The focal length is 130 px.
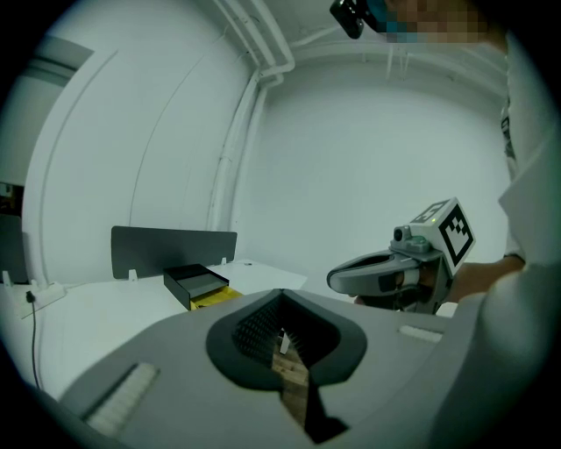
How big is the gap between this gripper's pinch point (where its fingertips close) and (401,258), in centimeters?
13.8

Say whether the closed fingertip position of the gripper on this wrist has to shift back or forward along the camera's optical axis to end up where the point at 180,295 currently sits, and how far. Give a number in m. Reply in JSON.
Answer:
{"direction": "forward", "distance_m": 0.290}

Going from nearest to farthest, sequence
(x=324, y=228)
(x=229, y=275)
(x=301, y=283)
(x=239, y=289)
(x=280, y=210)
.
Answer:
(x=239, y=289), (x=229, y=275), (x=301, y=283), (x=324, y=228), (x=280, y=210)

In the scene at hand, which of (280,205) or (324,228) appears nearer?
(324,228)

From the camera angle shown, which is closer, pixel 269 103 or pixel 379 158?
pixel 379 158

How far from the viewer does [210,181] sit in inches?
35.10

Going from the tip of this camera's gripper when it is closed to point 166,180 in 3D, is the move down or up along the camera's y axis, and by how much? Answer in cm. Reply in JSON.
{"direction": "up", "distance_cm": 30.8}

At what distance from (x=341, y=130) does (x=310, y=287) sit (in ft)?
4.71

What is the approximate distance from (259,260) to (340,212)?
0.82m

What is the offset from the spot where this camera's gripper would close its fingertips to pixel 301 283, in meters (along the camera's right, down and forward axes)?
(0.133, 0.353, 0.743)

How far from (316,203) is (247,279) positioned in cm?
77.0

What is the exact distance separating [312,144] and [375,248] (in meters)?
1.05

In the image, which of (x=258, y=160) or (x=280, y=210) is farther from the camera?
(x=258, y=160)

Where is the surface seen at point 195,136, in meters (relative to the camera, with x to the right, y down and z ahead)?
(-0.579, -0.591, 0.698)

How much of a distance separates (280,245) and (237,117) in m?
1.16

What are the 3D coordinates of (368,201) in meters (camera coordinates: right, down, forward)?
(0.680, -0.180, 0.916)

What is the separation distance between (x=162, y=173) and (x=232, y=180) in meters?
0.59

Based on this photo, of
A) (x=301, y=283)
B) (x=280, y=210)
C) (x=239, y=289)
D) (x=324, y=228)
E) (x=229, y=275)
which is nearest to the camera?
(x=239, y=289)

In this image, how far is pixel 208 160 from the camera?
83.6cm

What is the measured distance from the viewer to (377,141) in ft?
2.97

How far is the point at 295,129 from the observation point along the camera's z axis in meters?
1.17

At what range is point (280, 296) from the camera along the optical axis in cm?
9.8

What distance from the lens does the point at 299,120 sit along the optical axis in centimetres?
117.2

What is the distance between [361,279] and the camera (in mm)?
122

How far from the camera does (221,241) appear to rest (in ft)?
2.94

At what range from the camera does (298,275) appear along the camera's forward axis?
3.310ft

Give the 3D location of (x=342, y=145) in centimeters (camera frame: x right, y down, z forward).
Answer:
(54.0, -70.4, 101.2)
